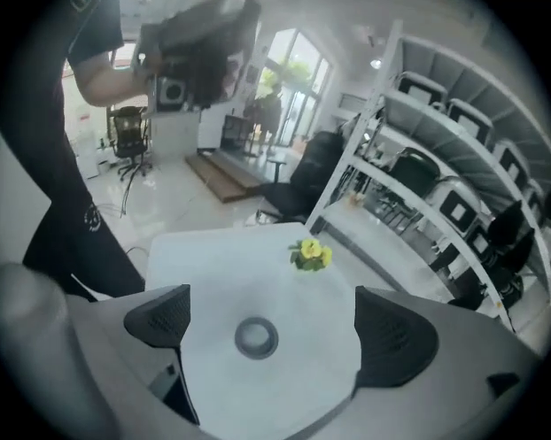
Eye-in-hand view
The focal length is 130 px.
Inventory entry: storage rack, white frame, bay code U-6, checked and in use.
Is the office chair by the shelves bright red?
No, it's black.
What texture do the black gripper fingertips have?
Ridged
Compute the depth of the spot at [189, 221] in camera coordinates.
1.22 m.
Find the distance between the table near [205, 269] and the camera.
0.34 m.
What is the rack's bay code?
The rack's bay code is U-6.
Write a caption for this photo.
A gripper reaches over a white surface holding a grey ring and yellow flowers in a bright workshop.
